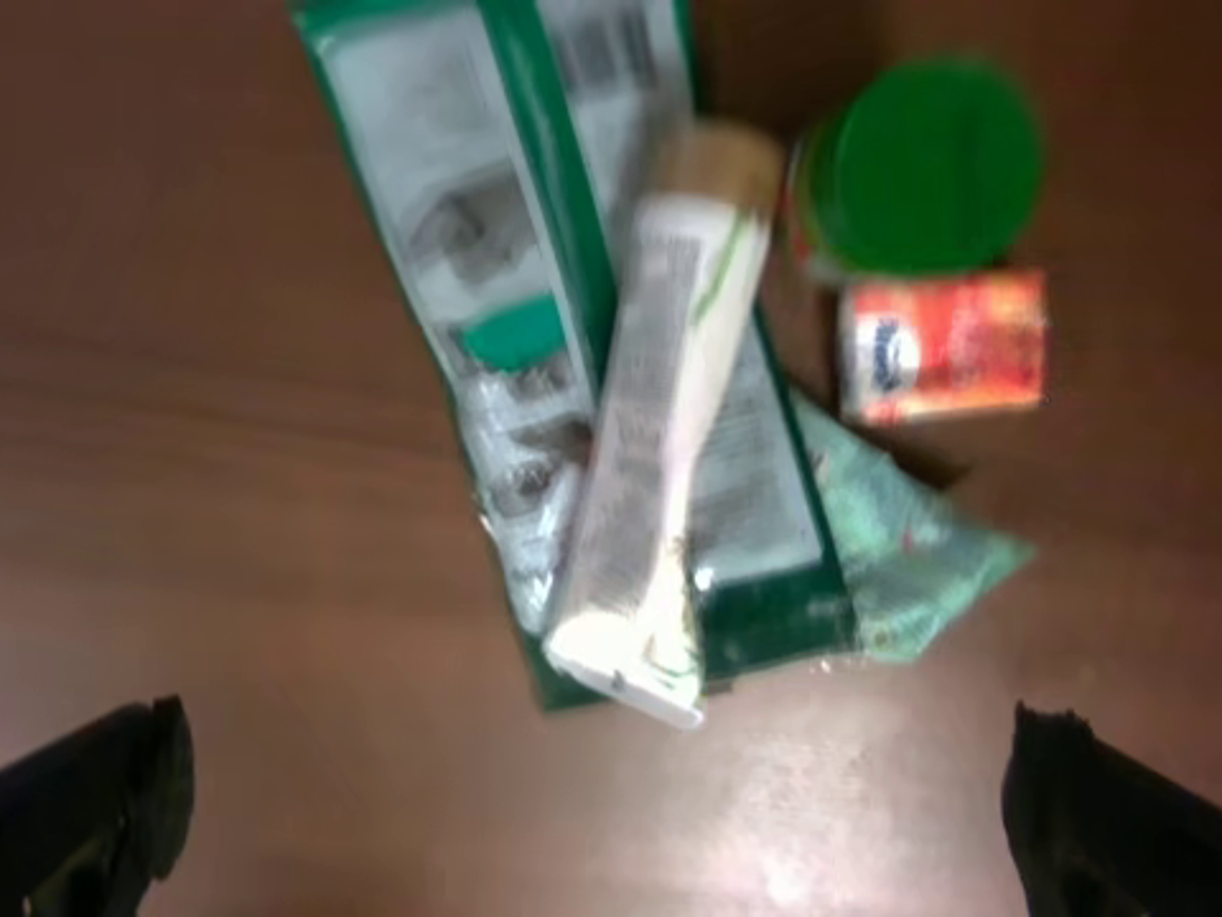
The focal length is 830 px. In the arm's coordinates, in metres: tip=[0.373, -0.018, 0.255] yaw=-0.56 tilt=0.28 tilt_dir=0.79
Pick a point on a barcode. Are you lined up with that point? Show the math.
Barcode: pixel (604, 52)
Going straight down, the gripper lands at: (544, 454)
Gap right in the image ≈ 0.022 m
Gap up in the image ≈ 0.151 m
Image right, in the arm's axes = (cos(yaw), sin(yaw)) = (cos(-0.56), sin(-0.56)) = (0.847, -0.531)
Image up, in the arm's axes = (-sin(yaw), cos(yaw)) = (0.531, 0.847)
Move = gap right × image right + gap up × image up = 0.022 × (0.847, -0.531) + 0.151 × (0.531, 0.847) = (0.099, 0.116) m
Target = tip + move = (0.373, -0.018) + (0.099, 0.116) = (0.472, 0.098) m
Length of the move = √(0.099² + 0.116²) = 0.153 m
Lined up (within 0.02 m)? 0.153 ≥ 0.02, so no
